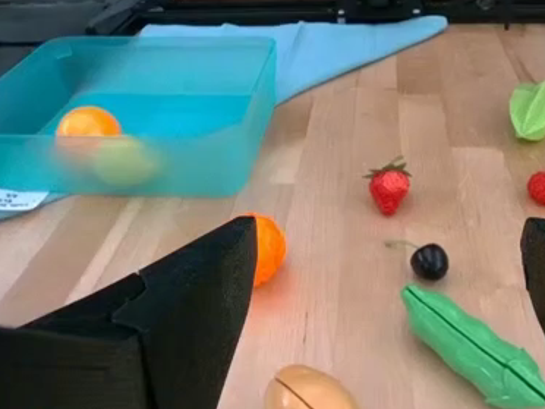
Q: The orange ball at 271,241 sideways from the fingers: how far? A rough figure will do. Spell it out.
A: left: six centimetres
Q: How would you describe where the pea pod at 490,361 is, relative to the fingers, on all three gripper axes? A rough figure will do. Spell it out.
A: right: seven centimetres, then down: thirteen centimetres, then forward: ten centimetres
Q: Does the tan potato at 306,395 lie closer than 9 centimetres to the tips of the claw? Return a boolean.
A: false
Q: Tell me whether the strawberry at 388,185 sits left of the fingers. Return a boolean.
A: false
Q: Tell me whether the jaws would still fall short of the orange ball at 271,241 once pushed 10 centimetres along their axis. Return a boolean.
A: true
